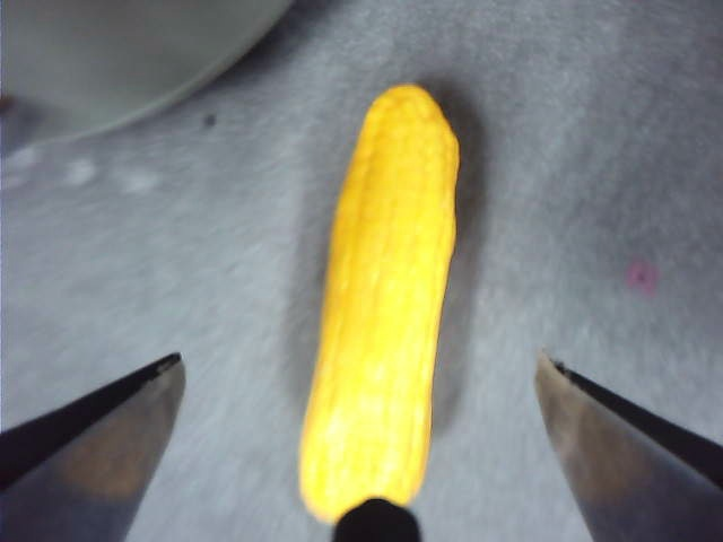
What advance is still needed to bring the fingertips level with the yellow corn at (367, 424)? 1.8 cm.
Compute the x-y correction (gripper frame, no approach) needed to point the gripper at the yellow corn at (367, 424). Left: 0.2 cm and down: 2.4 cm.
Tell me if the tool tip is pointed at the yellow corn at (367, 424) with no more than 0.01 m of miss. No.
